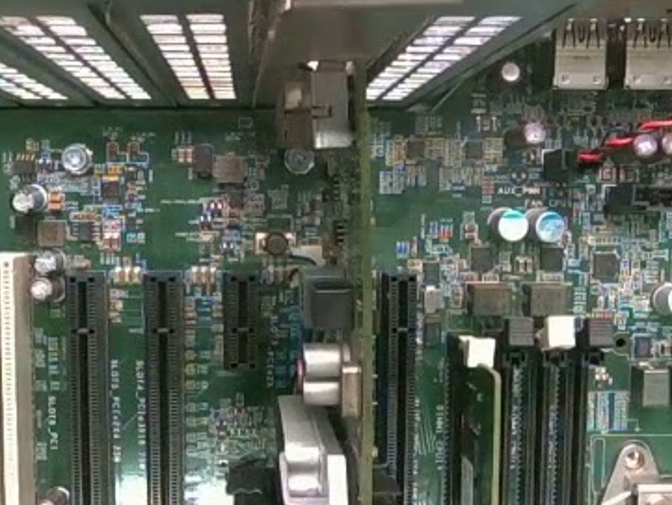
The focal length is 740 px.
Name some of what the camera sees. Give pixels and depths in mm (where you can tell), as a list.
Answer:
- gpu [334, 407]
- vented slot covers [86, 51]: 119 mm
- motherboard [179, 218]: 191 mm

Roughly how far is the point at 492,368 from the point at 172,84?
10.2cm

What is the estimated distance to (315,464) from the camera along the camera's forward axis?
120mm

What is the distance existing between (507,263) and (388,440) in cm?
5.7

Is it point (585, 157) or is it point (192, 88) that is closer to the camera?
point (192, 88)

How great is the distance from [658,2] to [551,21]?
0.078 m

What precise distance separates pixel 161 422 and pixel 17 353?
4.2 cm

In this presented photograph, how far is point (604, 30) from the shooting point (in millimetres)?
183

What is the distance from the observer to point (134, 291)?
7.53 inches

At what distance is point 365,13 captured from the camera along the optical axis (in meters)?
0.089

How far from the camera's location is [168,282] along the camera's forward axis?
0.627ft

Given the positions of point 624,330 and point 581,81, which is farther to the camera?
point 624,330

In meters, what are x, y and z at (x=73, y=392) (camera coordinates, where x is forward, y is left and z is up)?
(0.190, 0.070, -0.037)

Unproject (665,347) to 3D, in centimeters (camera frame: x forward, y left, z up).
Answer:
(20.8, -8.9, -2.6)

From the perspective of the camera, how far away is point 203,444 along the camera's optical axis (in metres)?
0.196

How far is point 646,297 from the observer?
8.14 inches

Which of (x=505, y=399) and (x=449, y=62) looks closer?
(x=449, y=62)

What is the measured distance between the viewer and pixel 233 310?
0.630ft
